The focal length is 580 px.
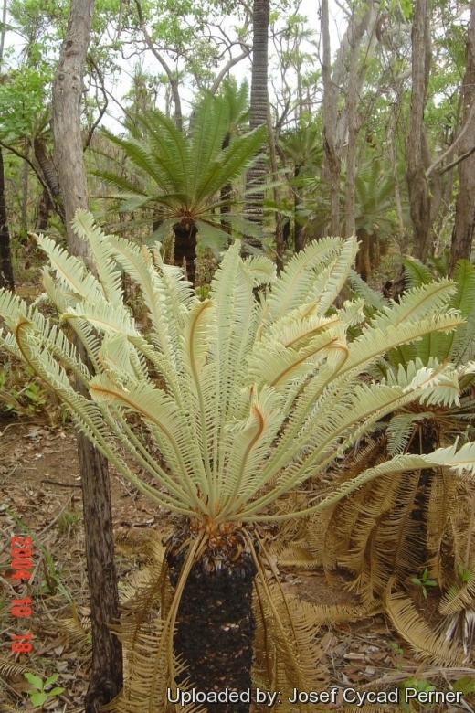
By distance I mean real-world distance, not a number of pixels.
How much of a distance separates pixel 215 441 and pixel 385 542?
1.70 m

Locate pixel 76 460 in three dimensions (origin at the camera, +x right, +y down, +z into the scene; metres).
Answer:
(-1.22, 0.79, 4.41)

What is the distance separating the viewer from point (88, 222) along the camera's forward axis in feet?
6.05

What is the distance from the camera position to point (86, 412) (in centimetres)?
180

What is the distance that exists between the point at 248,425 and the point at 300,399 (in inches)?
18.5

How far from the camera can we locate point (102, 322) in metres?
1.53

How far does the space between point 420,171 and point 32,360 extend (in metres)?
4.27

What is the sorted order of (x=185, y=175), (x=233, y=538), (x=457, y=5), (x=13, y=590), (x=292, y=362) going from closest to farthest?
(x=292, y=362)
(x=233, y=538)
(x=13, y=590)
(x=185, y=175)
(x=457, y=5)

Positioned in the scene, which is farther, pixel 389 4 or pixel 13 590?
pixel 389 4

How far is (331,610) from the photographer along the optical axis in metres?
2.86

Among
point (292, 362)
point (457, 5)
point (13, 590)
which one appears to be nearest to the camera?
point (292, 362)

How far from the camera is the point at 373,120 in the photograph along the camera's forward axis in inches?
474

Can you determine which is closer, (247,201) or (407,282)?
(407,282)

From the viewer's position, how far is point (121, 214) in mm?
8375

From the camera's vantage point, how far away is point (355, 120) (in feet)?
17.9

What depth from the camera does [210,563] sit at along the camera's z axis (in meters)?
1.79

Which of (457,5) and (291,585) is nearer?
(291,585)

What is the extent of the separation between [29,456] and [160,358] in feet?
10.2

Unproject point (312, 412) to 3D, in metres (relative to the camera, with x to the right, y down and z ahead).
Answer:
(0.26, 0.19, 1.98)

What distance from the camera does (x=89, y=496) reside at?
2078 mm

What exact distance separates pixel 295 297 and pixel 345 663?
1.80 meters

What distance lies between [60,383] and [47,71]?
746cm

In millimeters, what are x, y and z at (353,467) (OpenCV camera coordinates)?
(644, 618, 3242)
